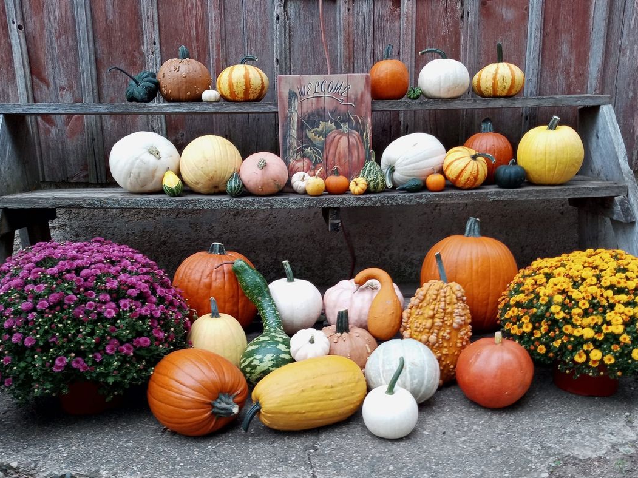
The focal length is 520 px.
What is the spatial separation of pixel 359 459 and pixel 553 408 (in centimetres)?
93

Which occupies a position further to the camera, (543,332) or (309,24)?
(309,24)

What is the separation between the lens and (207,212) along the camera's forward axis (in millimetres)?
3581

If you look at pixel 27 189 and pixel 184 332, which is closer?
pixel 184 332

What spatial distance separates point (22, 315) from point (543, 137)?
2751 millimetres

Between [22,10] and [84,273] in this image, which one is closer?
[84,273]

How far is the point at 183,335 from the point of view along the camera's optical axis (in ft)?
8.00

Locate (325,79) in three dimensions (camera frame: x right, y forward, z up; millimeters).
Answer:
(36, 3031, 933)

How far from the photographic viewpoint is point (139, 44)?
3262mm

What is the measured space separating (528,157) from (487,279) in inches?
30.3

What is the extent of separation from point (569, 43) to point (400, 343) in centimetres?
234

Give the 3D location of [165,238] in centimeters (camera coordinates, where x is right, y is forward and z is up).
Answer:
(-106, 361, 1)

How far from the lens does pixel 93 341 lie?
209cm

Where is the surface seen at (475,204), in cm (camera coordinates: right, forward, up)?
(109, 359, 24)

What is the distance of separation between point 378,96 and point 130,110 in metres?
1.43

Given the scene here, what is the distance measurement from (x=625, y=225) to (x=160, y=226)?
2953mm

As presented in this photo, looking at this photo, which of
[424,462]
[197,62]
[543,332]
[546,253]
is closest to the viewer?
[424,462]

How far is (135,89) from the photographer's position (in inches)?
118

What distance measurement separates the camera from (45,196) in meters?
2.90

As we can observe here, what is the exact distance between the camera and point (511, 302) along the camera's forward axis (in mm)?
2437

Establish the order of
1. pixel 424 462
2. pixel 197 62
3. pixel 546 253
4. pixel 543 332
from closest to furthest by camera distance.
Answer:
1. pixel 424 462
2. pixel 543 332
3. pixel 197 62
4. pixel 546 253

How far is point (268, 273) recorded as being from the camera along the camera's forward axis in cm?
367

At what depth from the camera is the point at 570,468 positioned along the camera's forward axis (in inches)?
73.6
